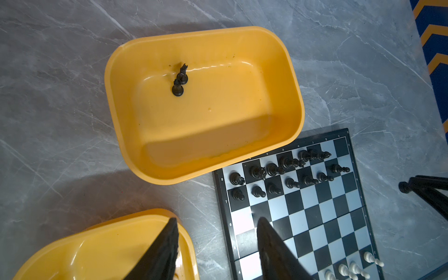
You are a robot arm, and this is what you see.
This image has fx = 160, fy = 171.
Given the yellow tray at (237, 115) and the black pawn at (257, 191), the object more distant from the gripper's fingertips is the yellow tray.
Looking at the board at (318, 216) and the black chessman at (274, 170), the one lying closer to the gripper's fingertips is the black chessman.
